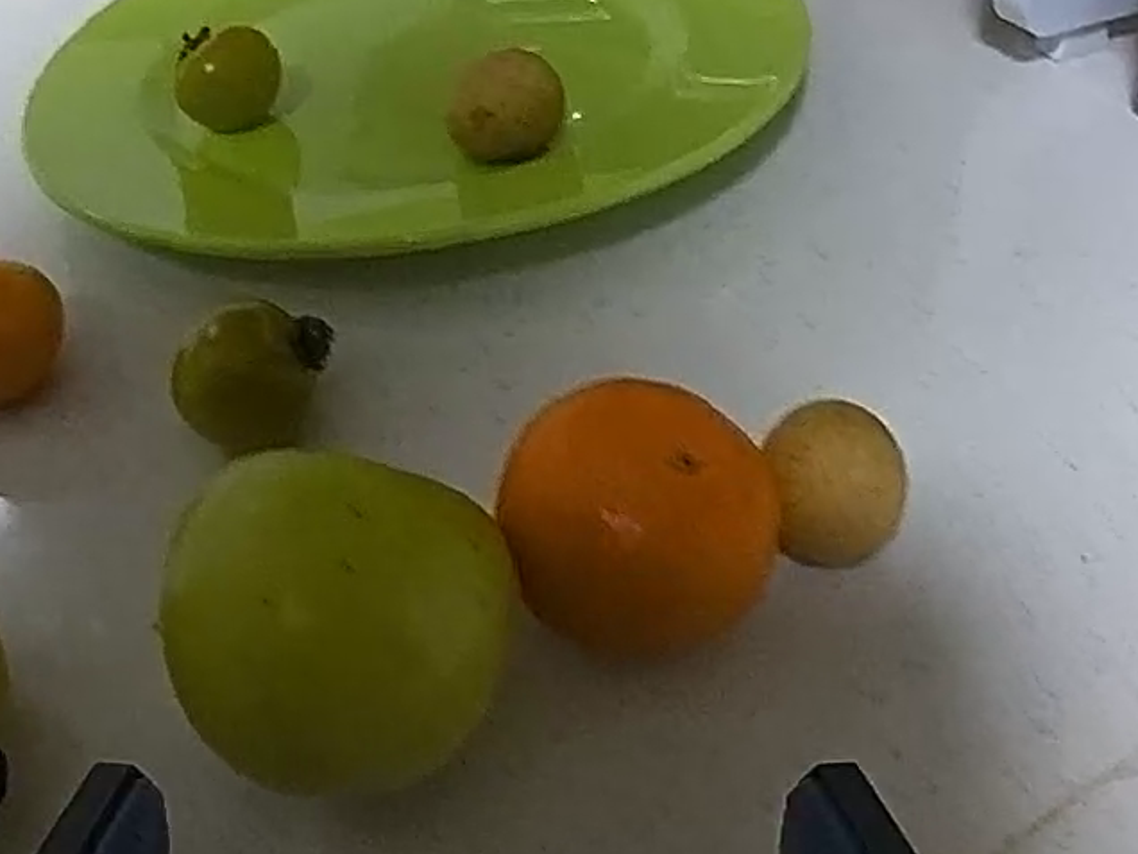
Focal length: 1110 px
Can you confirm whether the green apple-like fruit at pixel (333, 600) is wider than 9 cm? Reply YES or NO. NO
which direction in depth does the green apple-like fruit at pixel (333, 600) travel to get to the green plate at pixel (671, 34): farther from the camera or closer to it? farther
In comparison with the green apple-like fruit at pixel (333, 600), is the orange citrus at pixel (632, 502) positioned left or right in the photo? right
The green apple-like fruit at pixel (333, 600) is the goal: which vertical direction on screen gets the green plate at pixel (671, 34) there? down
In the image, going from the green apple-like fruit at pixel (333, 600) to the small tan fruit at pixel (840, 469), is the direction up or down? up
i need to know: does the small tan fruit at pixel (840, 469) go farther from the camera or closer to the camera when it's moved to the green plate at pixel (671, 34)? farther
